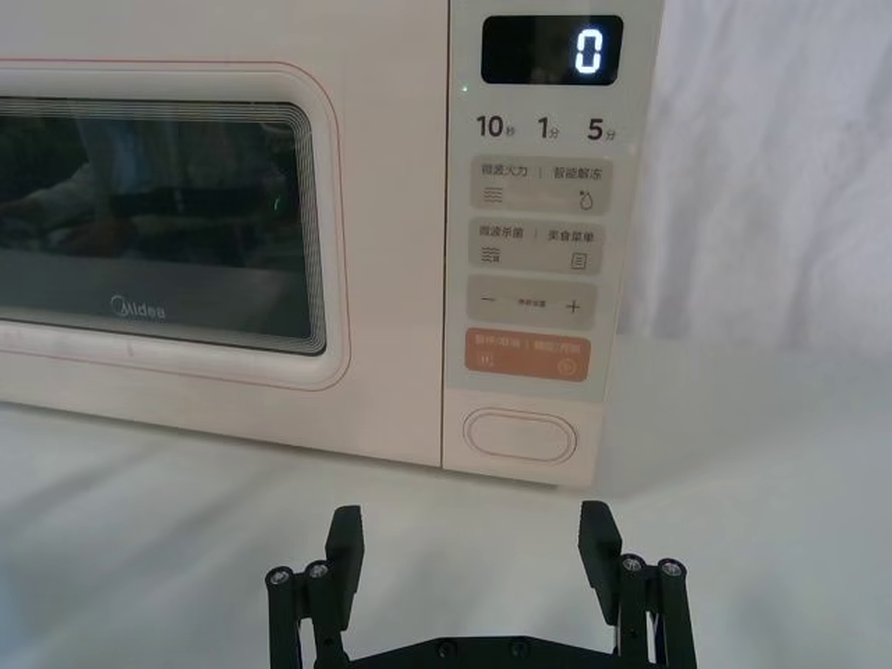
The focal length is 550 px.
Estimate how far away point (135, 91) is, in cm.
24.9
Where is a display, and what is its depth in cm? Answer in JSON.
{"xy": [527, 49], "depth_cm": 20.7}
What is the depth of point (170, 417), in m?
0.32
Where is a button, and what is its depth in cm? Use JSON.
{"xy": [499, 432], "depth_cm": 27.8}
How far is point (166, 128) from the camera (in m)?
0.26
